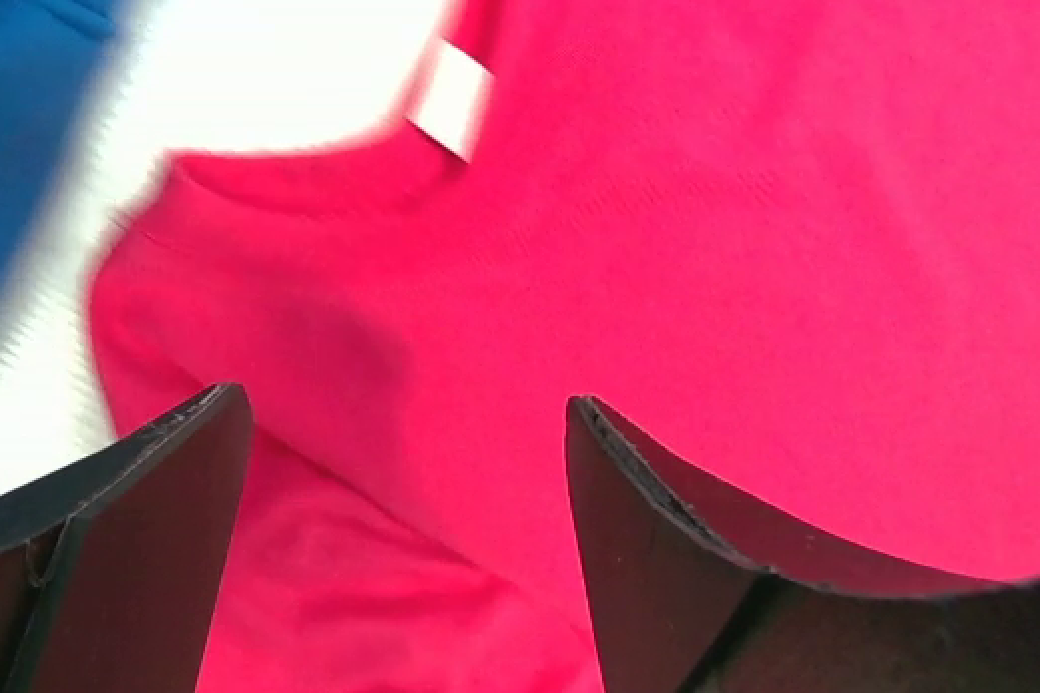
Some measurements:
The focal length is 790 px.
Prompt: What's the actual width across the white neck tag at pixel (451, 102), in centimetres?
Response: 2 centimetres

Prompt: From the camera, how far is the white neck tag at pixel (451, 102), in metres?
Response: 0.23 metres

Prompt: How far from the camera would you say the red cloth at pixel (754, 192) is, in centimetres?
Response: 26 centimetres

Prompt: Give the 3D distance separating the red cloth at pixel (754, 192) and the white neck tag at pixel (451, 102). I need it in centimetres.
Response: 11 centimetres

